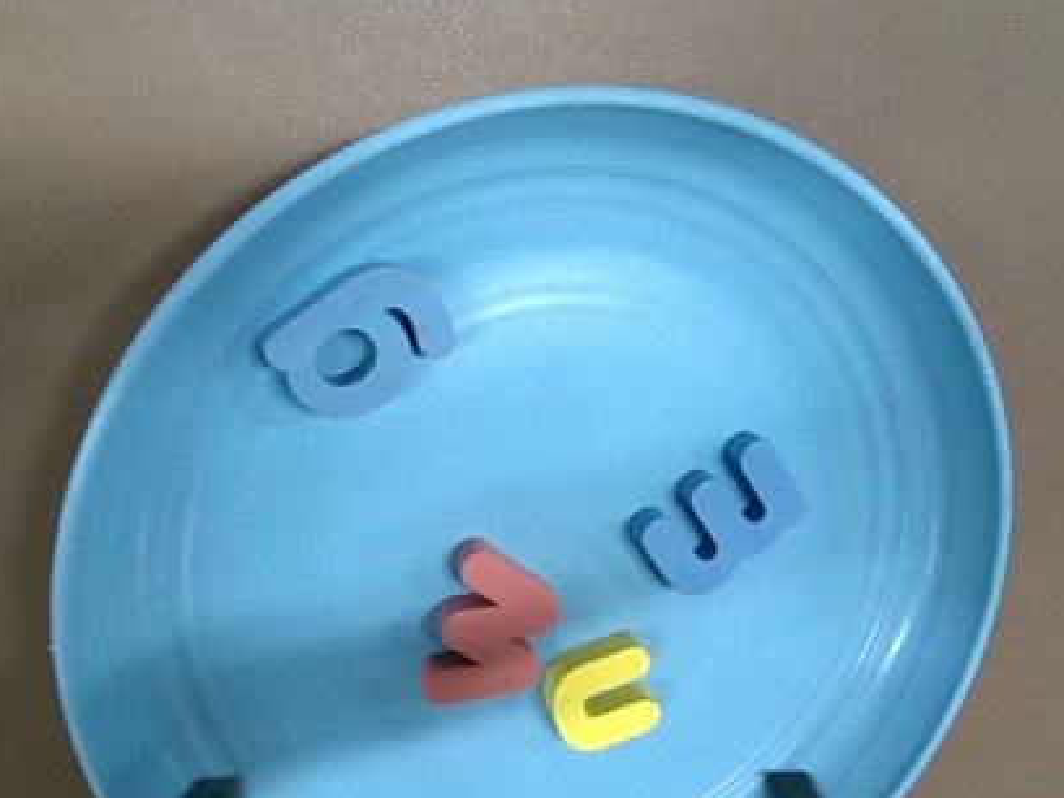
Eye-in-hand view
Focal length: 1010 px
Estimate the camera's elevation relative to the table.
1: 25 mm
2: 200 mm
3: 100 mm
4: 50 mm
2
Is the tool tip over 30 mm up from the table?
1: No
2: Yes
2
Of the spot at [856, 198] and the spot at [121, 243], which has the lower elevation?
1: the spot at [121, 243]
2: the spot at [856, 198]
1
